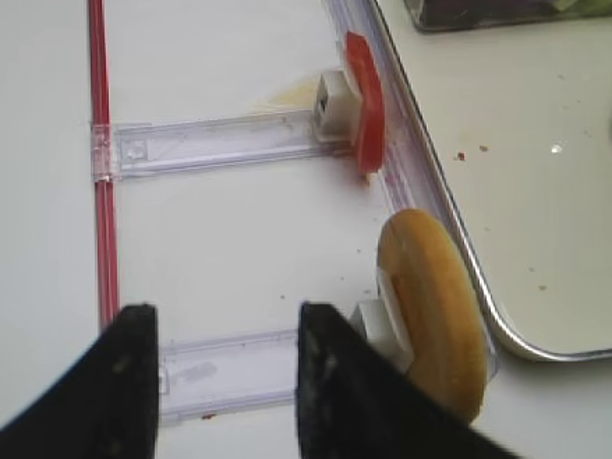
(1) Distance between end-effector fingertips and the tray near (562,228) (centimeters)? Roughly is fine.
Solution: About 29 centimeters.
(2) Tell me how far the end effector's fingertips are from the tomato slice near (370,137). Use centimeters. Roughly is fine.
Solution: About 25 centimeters.
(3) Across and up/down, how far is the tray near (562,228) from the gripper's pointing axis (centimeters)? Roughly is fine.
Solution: Right 18 centimeters, down 8 centimeters.
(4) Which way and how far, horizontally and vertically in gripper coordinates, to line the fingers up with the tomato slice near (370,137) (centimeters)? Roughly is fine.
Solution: Right 8 centimeters, down 3 centimeters.
